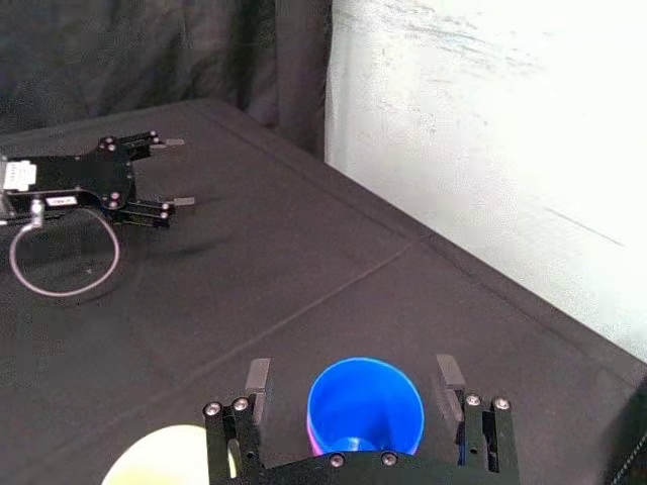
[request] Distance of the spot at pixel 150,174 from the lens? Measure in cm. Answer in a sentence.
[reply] The spot at pixel 150,174 is at a depth of 57.3 cm.
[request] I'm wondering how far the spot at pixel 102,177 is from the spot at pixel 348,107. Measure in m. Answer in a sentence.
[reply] Going straight from the spot at pixel 348,107 to the spot at pixel 102,177 covers 0.695 m.
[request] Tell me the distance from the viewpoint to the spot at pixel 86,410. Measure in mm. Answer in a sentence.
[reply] The distance between the lens and the spot at pixel 86,410 is 301 mm.
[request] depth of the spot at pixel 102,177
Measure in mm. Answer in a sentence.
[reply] Looking through the camera, the spot at pixel 102,177 is about 352 mm away.
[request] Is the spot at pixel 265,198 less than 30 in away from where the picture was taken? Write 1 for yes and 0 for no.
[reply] 1
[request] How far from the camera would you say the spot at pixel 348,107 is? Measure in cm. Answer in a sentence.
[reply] Looking through the camera, the spot at pixel 348,107 is about 94.2 cm away.
